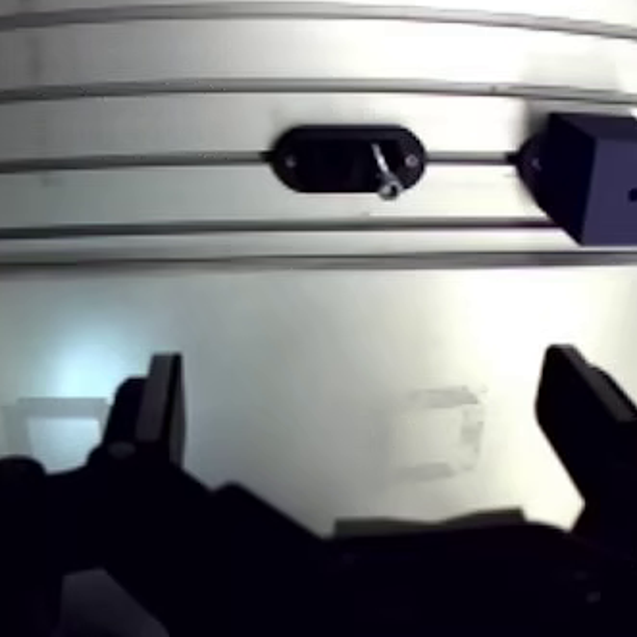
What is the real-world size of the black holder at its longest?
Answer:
10.9 cm.
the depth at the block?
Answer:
43.2 cm.
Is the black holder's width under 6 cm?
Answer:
Yes.
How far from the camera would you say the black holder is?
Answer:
47.8 cm.
